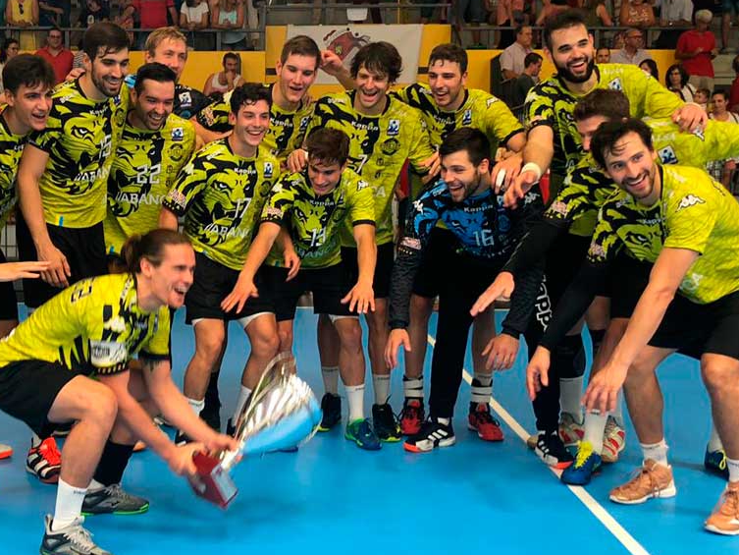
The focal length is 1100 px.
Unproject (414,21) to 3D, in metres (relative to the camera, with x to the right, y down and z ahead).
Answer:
(0.69, -3.93, 16.97)

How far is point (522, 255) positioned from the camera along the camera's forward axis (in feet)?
20.7

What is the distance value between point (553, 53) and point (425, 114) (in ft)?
3.42

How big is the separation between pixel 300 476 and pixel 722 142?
300cm

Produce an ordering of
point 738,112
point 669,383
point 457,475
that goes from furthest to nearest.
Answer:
point 738,112, point 669,383, point 457,475

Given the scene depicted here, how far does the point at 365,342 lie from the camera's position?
1006 cm

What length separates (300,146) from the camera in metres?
7.13

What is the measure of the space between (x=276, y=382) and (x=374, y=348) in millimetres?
1343

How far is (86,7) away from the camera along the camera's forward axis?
16799 mm

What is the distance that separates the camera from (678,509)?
19.3 feet

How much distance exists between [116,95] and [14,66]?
2.25 ft

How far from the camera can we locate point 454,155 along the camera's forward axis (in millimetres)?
6326

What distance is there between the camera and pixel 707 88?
604 inches

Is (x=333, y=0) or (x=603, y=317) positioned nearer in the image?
(x=603, y=317)

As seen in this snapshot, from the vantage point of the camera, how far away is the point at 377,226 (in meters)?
7.18

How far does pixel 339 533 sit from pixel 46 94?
280cm

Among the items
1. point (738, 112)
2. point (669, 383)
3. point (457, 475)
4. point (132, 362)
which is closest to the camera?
point (132, 362)

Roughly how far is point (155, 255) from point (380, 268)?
254 cm

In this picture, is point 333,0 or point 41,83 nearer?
point 41,83

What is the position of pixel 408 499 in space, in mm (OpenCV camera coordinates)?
(208, 1191, 5959)

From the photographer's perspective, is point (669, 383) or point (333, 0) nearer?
point (669, 383)

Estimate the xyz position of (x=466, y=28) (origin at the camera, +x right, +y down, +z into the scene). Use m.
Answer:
(1.39, -3.56, 15.93)

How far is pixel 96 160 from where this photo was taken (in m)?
6.35
